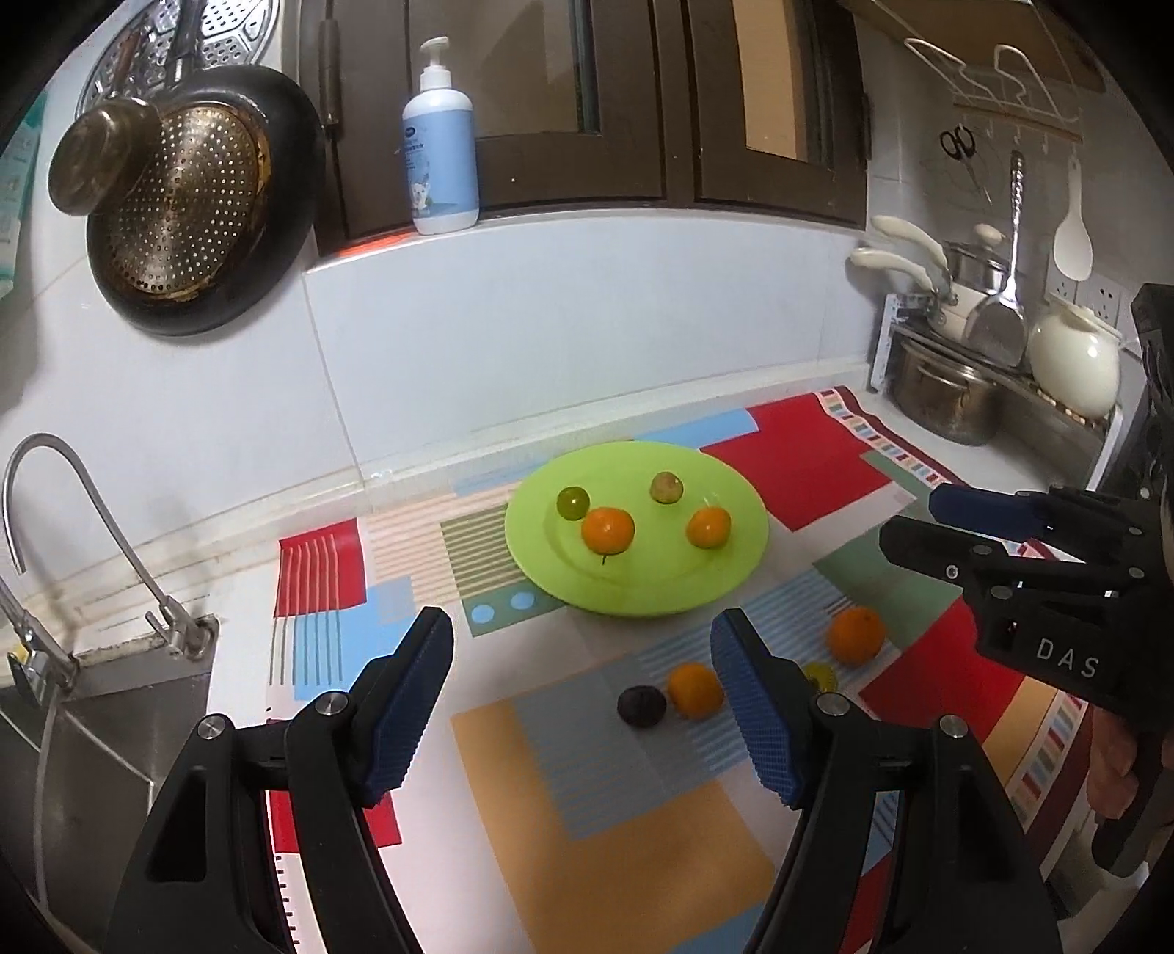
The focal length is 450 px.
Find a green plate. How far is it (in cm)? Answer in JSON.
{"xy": [742, 559], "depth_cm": 32.3}
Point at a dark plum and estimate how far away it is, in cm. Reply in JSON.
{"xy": [640, 706], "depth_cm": 23.1}
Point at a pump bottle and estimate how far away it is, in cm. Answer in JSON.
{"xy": [440, 147], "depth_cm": 26.3}
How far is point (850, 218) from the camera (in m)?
0.508
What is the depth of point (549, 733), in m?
0.240
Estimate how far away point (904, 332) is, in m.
0.491
